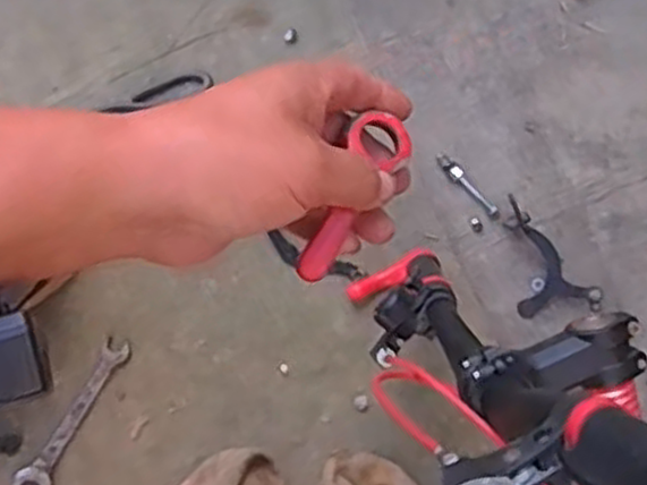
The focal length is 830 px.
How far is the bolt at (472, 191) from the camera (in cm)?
81.9
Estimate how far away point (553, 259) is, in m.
0.79
